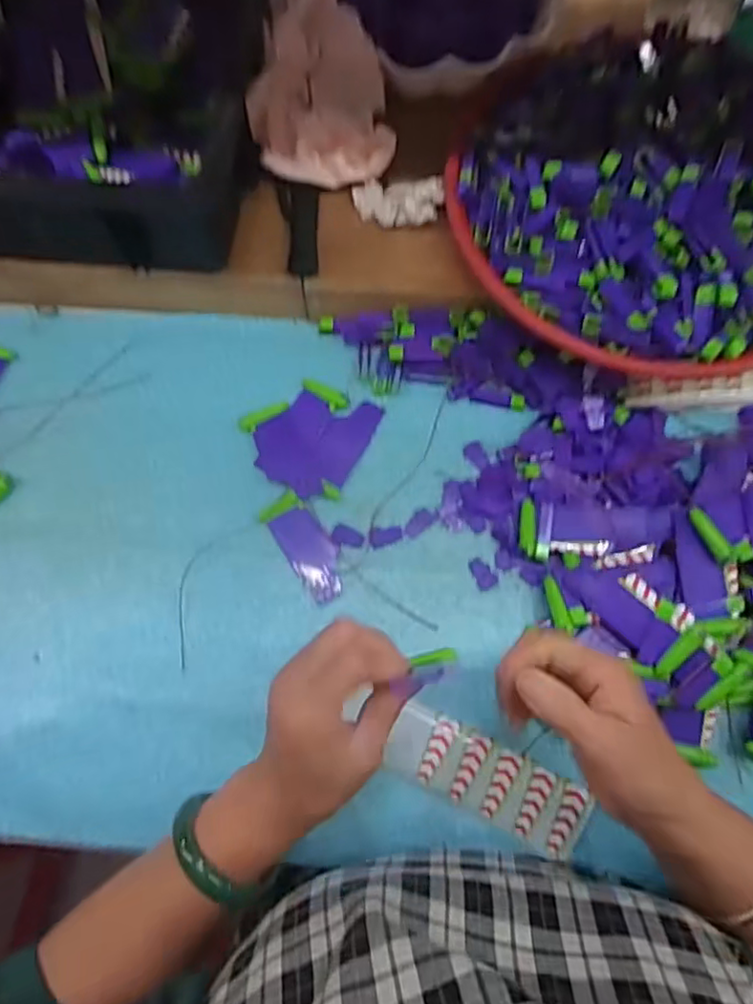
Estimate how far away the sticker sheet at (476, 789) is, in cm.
43.2
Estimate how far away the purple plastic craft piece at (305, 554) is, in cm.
48.3
